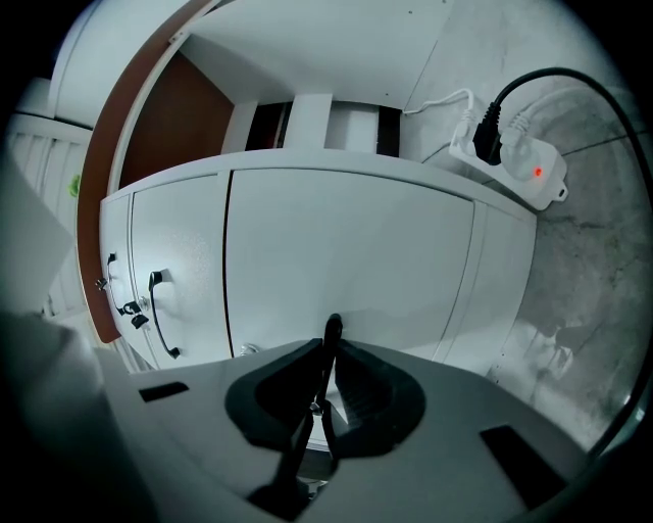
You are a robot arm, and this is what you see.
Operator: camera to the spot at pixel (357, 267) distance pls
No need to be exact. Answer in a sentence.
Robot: Relative to the camera, the spot at pixel (357, 267) sits at a depth of 4 in.
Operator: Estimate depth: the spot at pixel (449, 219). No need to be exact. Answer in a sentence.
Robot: The estimated depth of the spot at pixel (449, 219) from the camera is 3 in.
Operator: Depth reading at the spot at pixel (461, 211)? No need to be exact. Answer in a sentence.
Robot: Along the camera's viewing axis, the spot at pixel (461, 211) is 3 in out.
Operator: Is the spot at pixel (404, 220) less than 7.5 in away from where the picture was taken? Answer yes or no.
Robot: Yes.
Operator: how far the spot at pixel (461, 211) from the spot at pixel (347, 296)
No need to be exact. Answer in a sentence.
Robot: The actual distance between the spot at pixel (461, 211) and the spot at pixel (347, 296) is close to 4 in.
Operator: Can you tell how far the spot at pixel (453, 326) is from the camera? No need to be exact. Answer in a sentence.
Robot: The scene depth at the spot at pixel (453, 326) is 4 in.
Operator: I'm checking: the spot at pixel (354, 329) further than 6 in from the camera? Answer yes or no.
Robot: No.
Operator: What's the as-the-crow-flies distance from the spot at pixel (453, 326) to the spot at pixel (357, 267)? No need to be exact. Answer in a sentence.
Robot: The segment joining the spot at pixel (453, 326) and the spot at pixel (357, 267) has a length of 3 in.
